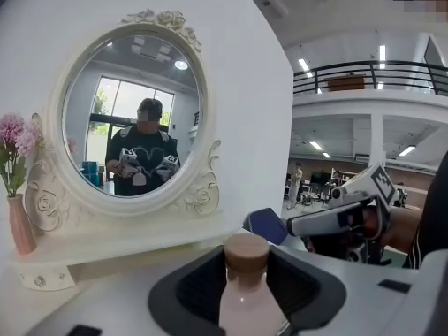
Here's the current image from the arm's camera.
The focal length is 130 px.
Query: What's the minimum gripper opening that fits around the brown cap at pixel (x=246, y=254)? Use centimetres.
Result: About 3.1 cm, judging by the image.
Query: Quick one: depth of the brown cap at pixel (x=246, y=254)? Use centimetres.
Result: Around 8.4 cm.
